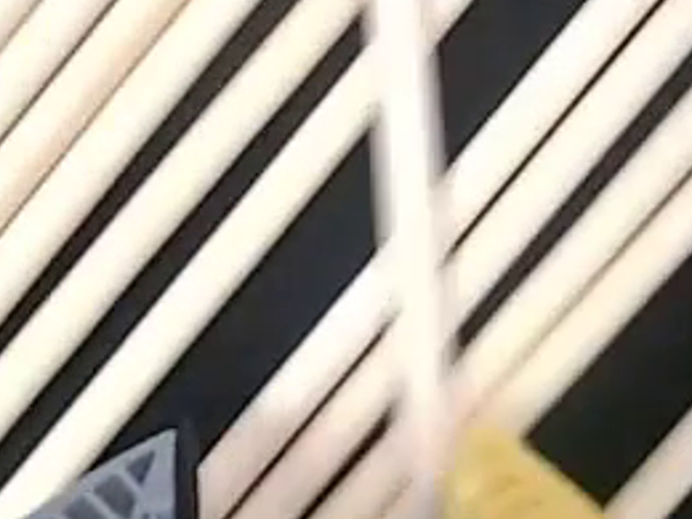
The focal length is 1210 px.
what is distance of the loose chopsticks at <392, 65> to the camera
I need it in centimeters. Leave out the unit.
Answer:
13.5
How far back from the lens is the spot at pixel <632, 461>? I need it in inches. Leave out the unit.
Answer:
5.6
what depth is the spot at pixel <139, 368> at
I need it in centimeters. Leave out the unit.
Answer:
13.2
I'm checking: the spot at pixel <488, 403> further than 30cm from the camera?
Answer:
no
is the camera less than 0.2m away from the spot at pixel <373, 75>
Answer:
yes
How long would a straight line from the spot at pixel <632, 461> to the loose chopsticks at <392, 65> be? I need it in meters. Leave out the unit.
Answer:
0.054
